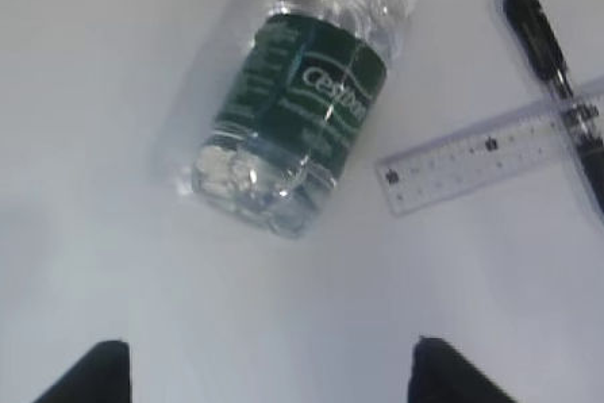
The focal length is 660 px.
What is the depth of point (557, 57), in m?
0.328
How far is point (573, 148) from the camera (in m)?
0.330
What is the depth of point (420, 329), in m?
0.319
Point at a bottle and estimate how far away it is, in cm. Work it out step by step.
Pixel: (268, 167)
Opposite edges: (260, 29), (380, 87)
Apparent size = sqrt((380 - 260)^2 + (87 - 29)^2) = 133 px
Real size: about 5.7 cm
Depth = focal length * real size / apparent size = 660 * 5.7 / 133 = 28.3 cm
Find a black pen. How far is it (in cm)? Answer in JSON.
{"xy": [523, 11], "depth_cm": 33.1}
